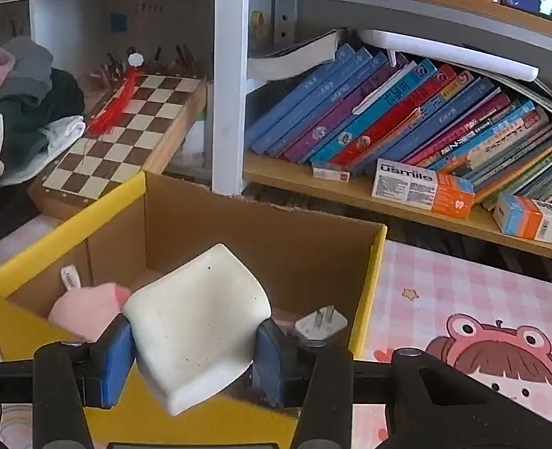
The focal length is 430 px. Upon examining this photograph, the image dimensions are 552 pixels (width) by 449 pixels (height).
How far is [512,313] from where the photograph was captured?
0.463m

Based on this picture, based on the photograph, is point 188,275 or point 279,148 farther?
point 279,148

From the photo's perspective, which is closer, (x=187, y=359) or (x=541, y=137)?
(x=187, y=359)

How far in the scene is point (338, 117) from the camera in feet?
2.036

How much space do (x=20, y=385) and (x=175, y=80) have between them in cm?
61.2

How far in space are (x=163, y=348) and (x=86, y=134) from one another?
1.710 ft

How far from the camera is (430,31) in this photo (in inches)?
25.26

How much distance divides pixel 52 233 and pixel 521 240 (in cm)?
57.2

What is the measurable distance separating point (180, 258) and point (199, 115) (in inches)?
11.83

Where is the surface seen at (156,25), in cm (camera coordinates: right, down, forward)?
(-24.1, -42.6, 83.5)

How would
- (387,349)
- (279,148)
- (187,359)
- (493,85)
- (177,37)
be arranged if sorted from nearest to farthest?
(187,359), (387,349), (493,85), (279,148), (177,37)

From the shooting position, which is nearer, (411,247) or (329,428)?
(329,428)

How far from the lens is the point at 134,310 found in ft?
0.435

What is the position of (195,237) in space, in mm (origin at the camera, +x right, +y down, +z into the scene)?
(-79, 13, 423)

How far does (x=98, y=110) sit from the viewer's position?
598 mm

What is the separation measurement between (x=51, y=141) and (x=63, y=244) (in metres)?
0.325

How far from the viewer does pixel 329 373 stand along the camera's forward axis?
3.37 inches

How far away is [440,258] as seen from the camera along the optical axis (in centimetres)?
55.4

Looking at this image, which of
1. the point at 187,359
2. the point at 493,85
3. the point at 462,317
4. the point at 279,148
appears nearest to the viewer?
the point at 187,359

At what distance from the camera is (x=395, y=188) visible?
583 mm

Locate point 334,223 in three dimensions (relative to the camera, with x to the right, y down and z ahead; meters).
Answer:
(0.050, -0.001, 0.373)

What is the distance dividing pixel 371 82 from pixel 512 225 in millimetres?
279

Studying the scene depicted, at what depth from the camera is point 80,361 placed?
92mm
